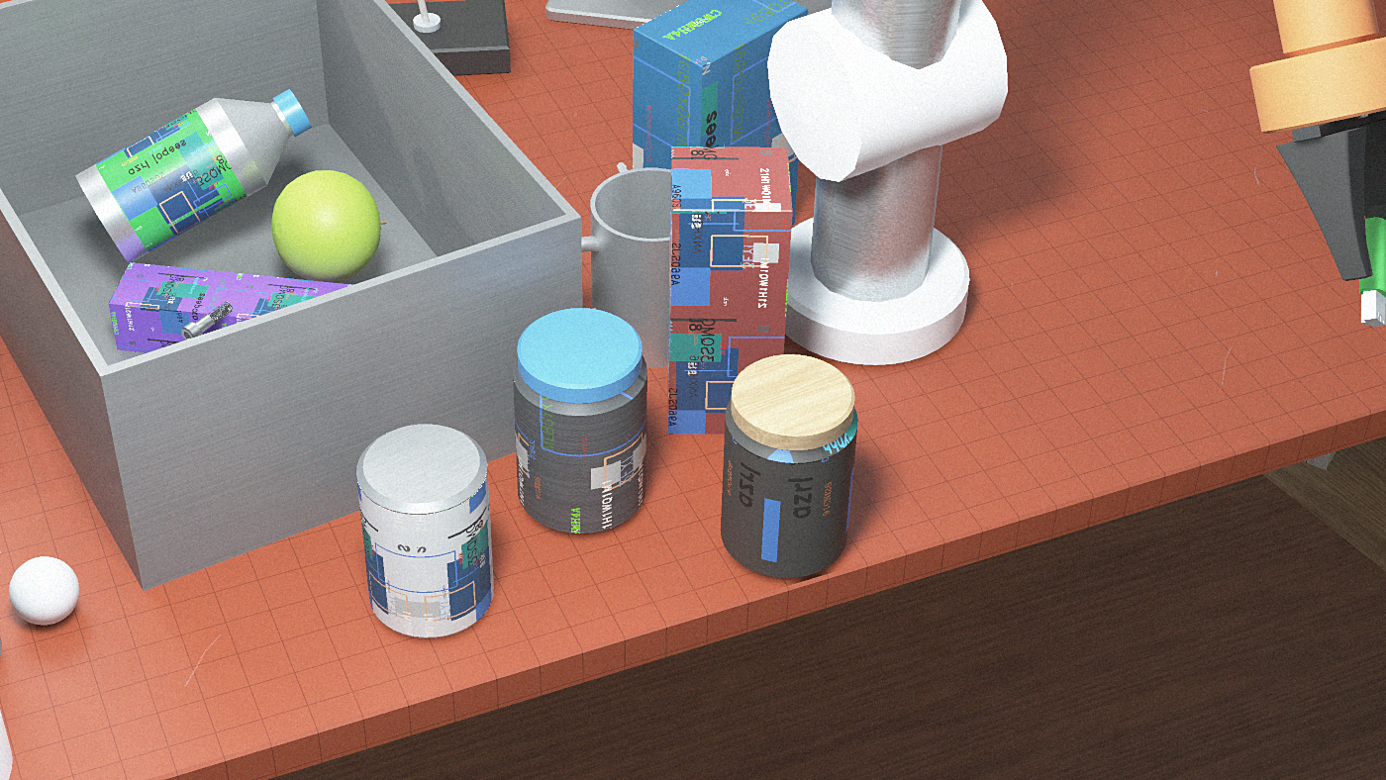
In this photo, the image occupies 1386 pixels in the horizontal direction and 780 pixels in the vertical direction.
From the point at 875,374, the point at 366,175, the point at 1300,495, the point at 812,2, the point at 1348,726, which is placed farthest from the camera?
the point at 1300,495

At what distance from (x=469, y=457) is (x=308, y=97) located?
50.9 cm

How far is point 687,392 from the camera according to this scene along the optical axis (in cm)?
144.7

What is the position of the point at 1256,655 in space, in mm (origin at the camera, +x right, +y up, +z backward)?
(619, -292, -2490)

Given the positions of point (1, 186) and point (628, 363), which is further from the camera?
point (1, 186)

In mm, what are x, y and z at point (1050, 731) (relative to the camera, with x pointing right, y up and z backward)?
(379, -362, -2403)

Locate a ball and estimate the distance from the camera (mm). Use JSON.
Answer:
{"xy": [44, 590], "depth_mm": 1309}

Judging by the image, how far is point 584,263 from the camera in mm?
1604

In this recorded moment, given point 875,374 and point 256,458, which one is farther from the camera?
point 875,374

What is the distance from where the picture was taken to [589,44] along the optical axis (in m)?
1.82

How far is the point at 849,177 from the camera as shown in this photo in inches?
56.55

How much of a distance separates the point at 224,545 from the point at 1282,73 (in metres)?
0.68

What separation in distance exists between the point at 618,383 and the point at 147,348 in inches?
14.61

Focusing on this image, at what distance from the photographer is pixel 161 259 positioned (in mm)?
1592

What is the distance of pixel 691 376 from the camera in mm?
1438

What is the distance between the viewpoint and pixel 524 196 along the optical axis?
1.42 meters

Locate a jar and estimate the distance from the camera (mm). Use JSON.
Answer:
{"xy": [788, 465], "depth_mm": 1307}

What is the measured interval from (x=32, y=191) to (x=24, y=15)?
14.2 cm

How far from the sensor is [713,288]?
139.1 cm
